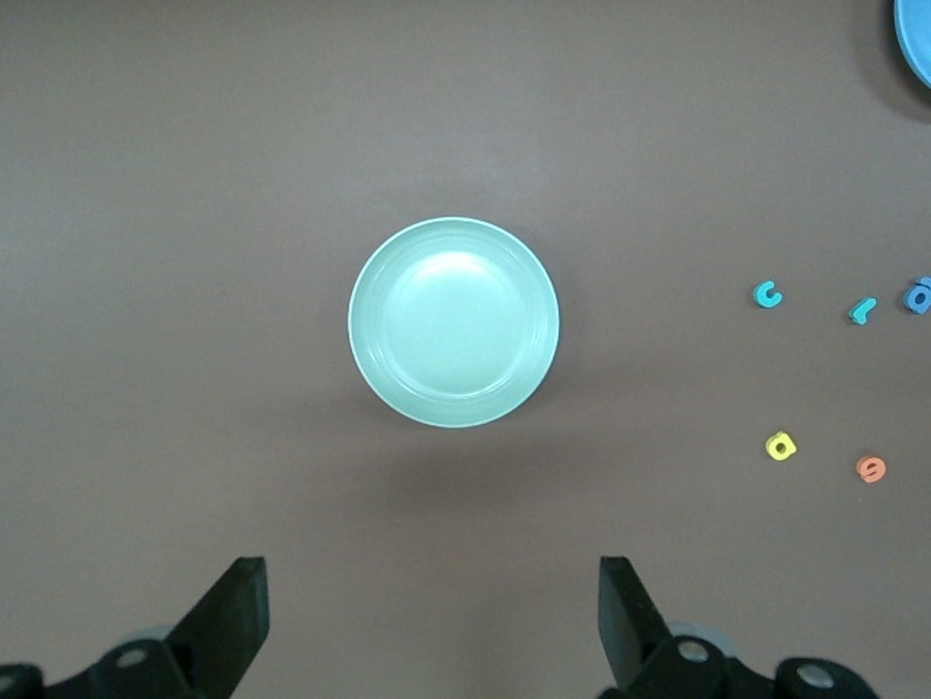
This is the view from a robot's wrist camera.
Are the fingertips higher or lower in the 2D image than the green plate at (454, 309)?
lower
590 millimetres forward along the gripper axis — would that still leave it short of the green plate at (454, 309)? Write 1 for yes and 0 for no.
0
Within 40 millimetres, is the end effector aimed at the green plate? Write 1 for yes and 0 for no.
0
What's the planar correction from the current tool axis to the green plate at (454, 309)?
5 millimetres to the left, 73 millimetres up
